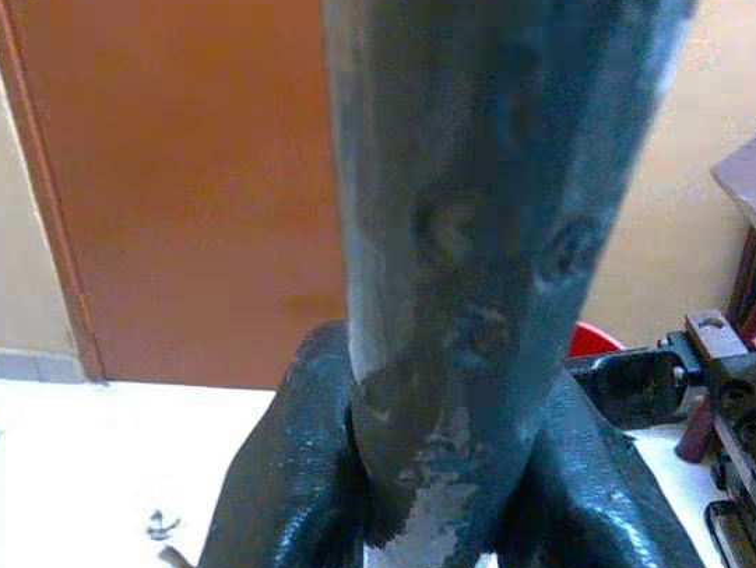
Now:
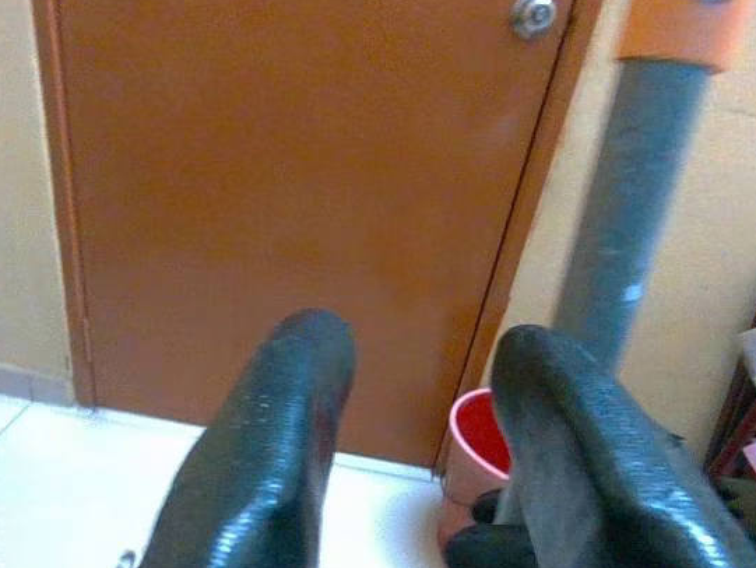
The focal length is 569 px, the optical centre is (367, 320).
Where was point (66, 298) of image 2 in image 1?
[59, 275]
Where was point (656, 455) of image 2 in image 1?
on the gripper
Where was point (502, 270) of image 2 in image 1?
hidden
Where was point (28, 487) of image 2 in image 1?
[51, 463]
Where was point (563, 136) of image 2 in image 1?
hidden
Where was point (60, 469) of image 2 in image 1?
[80, 443]
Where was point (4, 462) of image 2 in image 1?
[24, 442]
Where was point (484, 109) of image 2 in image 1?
hidden
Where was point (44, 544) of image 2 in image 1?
[74, 514]
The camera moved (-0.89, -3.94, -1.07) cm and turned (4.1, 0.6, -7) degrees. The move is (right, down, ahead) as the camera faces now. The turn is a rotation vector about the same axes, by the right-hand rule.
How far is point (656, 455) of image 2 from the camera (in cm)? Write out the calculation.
Same point in image 1: it moves with the camera, so can't triangulate
Depth by eye ≈ 6.4 cm
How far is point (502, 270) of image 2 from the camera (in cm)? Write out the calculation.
Same point in image 1: hidden, so can't triangulate
Depth by eye ≈ 100.8 cm
